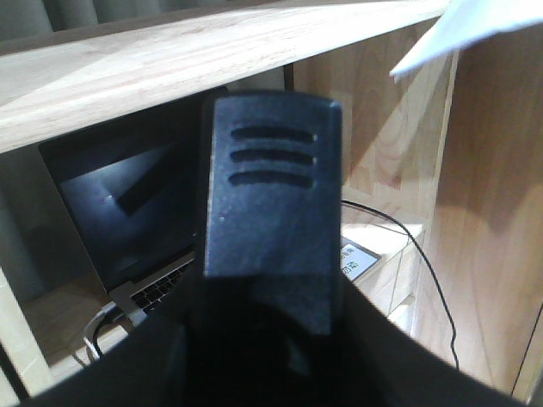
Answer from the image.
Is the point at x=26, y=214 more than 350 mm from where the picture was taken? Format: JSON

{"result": true}

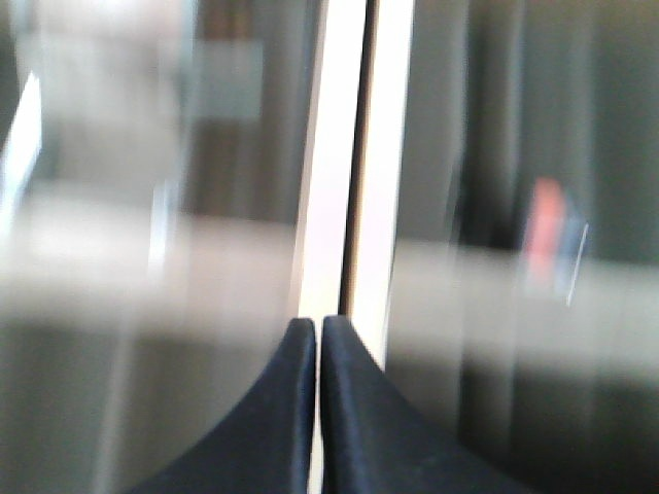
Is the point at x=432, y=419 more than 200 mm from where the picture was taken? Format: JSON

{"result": true}

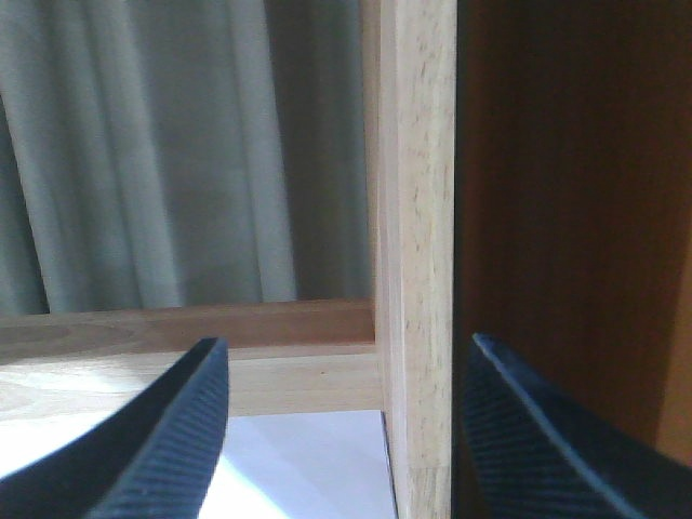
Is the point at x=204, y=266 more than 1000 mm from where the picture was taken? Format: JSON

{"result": false}

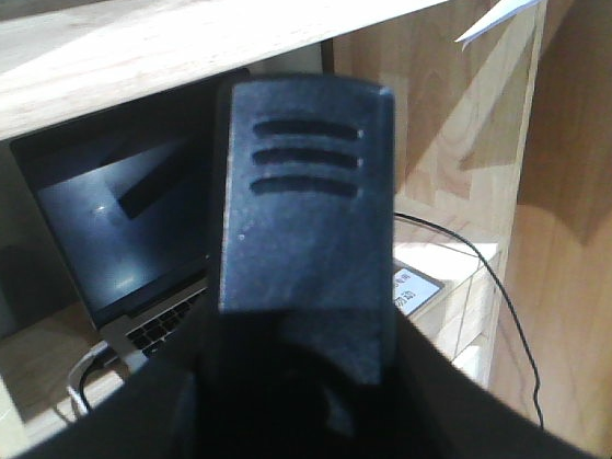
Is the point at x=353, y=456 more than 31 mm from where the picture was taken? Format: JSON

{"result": true}

